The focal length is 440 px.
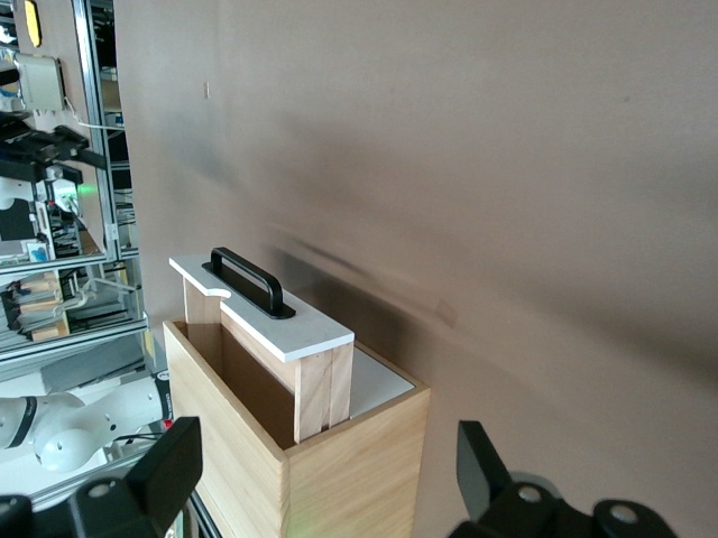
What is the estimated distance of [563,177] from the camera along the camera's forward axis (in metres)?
0.356

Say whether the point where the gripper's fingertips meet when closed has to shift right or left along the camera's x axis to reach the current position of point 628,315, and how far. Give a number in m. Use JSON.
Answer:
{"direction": "right", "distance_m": 0.220}

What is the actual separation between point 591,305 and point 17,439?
1203 mm

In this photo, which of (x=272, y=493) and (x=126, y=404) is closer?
(x=272, y=493)

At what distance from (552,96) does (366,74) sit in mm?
238

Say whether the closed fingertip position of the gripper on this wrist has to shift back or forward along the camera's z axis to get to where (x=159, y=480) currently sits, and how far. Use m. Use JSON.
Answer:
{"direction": "back", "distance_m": 0.045}

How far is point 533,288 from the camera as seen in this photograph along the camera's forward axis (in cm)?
39.7

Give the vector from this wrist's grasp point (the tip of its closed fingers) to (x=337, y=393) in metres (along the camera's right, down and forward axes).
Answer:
(-0.014, 0.066, 0.277)

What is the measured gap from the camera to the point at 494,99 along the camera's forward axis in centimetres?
39.0

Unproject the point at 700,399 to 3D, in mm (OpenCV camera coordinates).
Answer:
(244, 93, 310)

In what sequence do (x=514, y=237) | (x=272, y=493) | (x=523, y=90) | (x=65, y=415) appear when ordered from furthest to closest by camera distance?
1. (x=65, y=415)
2. (x=272, y=493)
3. (x=514, y=237)
4. (x=523, y=90)

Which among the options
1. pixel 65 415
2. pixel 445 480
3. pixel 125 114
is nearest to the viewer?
pixel 445 480

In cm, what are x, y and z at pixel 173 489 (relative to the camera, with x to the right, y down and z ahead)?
(-5.5, 6.4, 12.7)

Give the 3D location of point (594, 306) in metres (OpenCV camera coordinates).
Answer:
(0.192, 0.030, 0.356)

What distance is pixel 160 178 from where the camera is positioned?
1.224 metres

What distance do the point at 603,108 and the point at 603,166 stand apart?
0.043 m

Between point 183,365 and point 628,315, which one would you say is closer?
point 628,315

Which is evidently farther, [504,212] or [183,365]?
[183,365]

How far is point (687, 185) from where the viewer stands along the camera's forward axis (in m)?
0.292

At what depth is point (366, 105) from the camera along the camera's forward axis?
52.1cm

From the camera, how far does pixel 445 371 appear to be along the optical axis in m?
0.503

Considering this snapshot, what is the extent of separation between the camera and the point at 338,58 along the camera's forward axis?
0.545 metres

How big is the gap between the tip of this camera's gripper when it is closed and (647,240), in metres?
0.281

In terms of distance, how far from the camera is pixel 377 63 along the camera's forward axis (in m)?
0.493

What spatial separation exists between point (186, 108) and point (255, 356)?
0.683 m

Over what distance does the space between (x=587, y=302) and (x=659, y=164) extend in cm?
11.9

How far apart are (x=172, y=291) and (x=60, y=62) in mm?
1808
